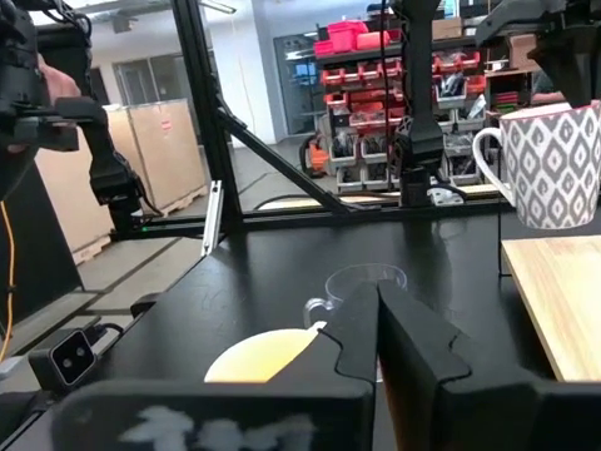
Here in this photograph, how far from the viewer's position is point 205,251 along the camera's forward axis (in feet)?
2.177

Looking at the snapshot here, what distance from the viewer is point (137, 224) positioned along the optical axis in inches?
30.79

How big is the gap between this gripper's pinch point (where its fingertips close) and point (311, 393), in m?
0.073

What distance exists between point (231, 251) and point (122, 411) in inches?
24.39

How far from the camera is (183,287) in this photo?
56.0 centimetres

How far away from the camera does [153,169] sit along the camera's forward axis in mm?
2901

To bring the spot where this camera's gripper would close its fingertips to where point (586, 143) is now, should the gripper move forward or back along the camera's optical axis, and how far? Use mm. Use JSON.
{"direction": "forward", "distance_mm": 213}

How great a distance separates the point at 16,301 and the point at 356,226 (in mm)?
2227

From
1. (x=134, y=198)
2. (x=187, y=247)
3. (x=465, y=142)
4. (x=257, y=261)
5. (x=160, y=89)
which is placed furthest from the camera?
(x=160, y=89)

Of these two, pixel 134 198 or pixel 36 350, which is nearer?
pixel 36 350

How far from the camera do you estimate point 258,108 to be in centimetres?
384.1

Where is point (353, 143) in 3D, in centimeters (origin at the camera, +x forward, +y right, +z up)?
(171.6, 22.3, 33.9)

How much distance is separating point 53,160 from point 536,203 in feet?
9.168

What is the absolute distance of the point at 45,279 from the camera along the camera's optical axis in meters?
2.358

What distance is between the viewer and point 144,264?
262.7cm

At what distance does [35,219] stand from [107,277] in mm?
486

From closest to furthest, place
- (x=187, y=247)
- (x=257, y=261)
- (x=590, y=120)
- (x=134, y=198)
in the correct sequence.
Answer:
1. (x=590, y=120)
2. (x=257, y=261)
3. (x=134, y=198)
4. (x=187, y=247)

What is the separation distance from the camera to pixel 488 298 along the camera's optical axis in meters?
0.409

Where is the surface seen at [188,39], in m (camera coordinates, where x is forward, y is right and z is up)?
(0.659, -0.172, 0.287)

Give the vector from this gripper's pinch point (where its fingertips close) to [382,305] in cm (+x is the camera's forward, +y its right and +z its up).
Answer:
(-1.8, -0.2, 0.2)

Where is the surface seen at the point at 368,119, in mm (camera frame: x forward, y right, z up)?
(1673, 279, 429)

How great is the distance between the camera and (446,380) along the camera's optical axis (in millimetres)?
59

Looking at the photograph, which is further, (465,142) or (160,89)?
(160,89)

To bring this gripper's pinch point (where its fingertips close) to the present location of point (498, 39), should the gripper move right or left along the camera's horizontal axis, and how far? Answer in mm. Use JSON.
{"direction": "right", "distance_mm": 159}

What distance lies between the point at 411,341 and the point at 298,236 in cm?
59.0

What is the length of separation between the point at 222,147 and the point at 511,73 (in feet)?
7.880
